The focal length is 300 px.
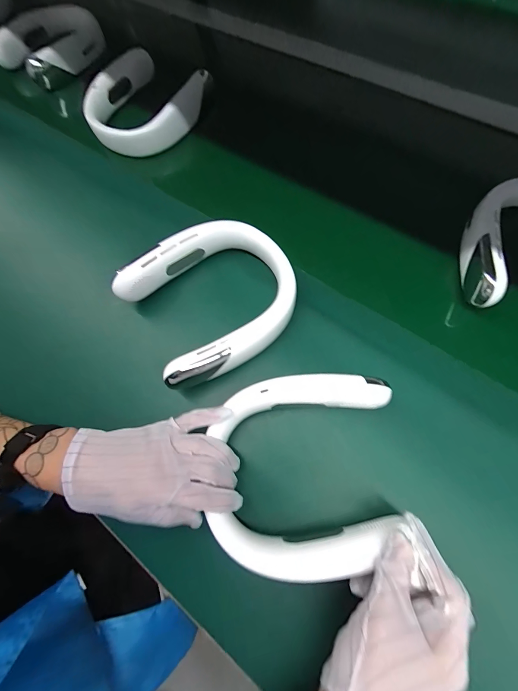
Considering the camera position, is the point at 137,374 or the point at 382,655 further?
the point at 137,374

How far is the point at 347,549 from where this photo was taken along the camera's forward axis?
0.865 ft

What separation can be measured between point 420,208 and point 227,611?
0.98 m

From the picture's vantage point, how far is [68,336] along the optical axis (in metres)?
0.96

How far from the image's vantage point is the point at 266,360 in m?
0.42

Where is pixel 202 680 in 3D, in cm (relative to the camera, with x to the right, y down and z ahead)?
(-9.7, 57.7, 51.5)

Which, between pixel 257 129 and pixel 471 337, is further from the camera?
pixel 257 129

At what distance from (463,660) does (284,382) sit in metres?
0.24

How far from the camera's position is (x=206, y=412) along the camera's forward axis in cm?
31.5

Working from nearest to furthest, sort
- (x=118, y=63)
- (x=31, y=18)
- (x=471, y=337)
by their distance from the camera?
(x=471, y=337)
(x=118, y=63)
(x=31, y=18)

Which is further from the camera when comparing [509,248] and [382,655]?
[509,248]

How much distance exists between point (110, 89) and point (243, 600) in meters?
0.83

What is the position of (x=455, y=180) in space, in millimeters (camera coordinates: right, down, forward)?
(498, -419, 759)

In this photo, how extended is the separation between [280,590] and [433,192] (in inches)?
37.00

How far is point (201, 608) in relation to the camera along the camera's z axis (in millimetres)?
301

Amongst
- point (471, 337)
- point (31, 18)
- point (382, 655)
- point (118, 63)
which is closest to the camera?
point (382, 655)

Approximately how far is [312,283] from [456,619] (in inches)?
14.10

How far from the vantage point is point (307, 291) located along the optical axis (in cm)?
41.9

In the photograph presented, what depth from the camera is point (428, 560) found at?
0.762 feet

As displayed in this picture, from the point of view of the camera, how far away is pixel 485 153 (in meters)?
0.67

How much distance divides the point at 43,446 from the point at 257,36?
3.055ft

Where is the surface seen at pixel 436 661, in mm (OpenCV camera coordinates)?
(122, 218, 206)

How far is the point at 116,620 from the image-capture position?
0.37 meters
